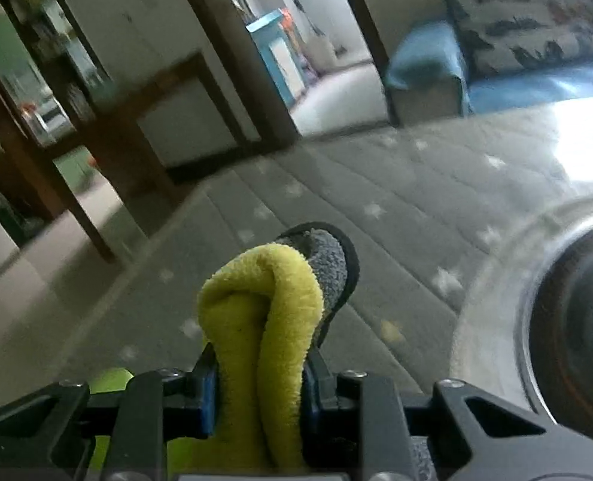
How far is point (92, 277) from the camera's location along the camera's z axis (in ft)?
7.73

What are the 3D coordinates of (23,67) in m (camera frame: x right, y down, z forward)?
(-2.441, -1.592, 3.257)

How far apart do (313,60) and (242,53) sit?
1.67 m

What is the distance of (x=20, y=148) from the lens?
3455mm

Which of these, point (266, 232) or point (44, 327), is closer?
point (266, 232)

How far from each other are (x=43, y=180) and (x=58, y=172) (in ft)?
5.74

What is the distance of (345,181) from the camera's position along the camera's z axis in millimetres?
506

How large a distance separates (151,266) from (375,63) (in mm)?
1767

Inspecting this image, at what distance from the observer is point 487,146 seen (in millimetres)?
440

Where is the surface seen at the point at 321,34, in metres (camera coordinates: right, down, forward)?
(0.270, -1.982, 3.963)

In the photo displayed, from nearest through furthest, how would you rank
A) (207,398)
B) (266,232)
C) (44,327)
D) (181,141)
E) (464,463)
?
(464,463), (207,398), (266,232), (44,327), (181,141)

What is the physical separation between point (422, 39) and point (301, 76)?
2192 millimetres

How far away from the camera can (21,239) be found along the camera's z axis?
362.2 centimetres

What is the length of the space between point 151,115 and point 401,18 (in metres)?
1.60

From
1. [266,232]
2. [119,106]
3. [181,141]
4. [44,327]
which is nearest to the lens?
[266,232]

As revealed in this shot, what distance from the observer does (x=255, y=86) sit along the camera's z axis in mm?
2321

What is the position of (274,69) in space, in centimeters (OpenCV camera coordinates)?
(-13.5, -119.4, 293.8)

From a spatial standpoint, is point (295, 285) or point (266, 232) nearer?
point (295, 285)

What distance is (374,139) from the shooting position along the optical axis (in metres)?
0.56

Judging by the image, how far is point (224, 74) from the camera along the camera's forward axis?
90.00 inches

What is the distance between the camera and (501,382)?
0.763 ft

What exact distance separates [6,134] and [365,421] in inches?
170.81

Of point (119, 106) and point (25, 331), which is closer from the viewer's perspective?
point (119, 106)
